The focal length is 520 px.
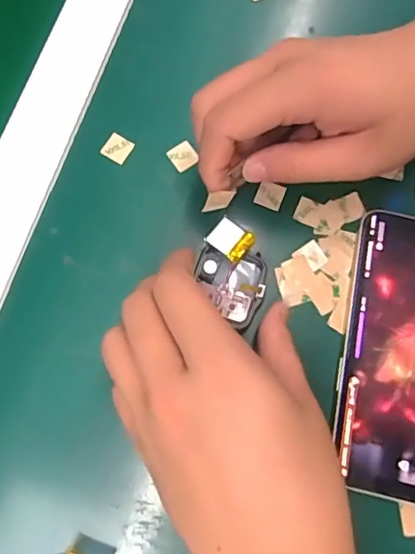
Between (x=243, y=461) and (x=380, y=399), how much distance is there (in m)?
0.102

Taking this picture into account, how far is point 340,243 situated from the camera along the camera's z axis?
11.78 inches

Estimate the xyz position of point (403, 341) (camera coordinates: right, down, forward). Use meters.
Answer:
(0.103, 0.031, 0.284)

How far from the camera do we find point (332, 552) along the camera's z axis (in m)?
0.210

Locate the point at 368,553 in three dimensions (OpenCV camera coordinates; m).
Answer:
(0.076, 0.129, 0.270)

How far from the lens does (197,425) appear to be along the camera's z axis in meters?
0.209

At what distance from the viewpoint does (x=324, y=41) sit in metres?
0.240

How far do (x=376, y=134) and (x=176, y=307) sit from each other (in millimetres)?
121

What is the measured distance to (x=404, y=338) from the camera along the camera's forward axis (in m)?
0.284

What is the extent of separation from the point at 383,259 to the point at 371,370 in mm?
60

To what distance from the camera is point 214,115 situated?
0.234 meters

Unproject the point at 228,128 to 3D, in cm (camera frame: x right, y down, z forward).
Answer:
(1.0, -6.9, 23.3)

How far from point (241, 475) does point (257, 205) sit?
0.151m

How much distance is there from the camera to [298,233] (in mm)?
301

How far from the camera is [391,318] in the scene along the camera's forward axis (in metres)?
0.286

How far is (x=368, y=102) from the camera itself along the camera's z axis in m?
0.229
